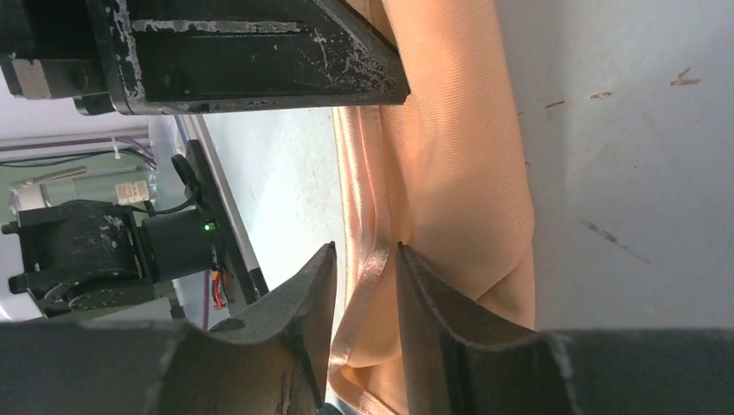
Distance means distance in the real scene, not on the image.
distance between the spot at (507, 183) and the spot at (218, 96)	3.5 inches
distance from camera to the spot at (274, 77)	4.5 inches
d(the spot at (274, 77), the spot at (195, 32))	1.0 inches
camera-nearest of the spot at (432, 335) and the spot at (507, 183)	The spot at (432, 335)
